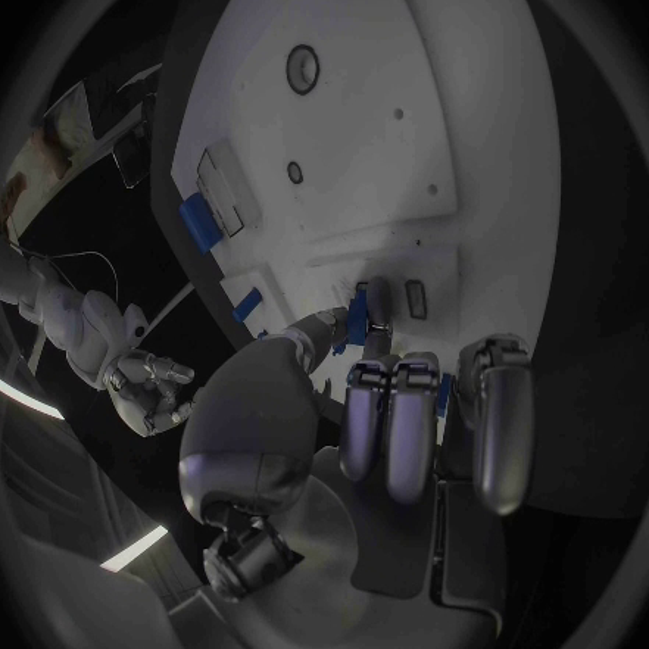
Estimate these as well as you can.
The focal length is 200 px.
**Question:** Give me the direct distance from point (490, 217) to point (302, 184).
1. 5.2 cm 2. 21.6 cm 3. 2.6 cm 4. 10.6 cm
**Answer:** 4

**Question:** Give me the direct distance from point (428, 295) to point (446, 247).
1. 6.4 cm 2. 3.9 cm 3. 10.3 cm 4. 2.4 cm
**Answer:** 4

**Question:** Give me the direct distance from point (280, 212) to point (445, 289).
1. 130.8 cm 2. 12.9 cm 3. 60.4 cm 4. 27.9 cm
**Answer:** 2

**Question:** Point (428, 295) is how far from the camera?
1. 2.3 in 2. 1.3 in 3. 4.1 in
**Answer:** 3

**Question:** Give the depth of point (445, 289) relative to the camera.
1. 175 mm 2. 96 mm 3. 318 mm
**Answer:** 2

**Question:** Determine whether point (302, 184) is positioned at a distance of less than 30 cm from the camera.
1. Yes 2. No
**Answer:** 1

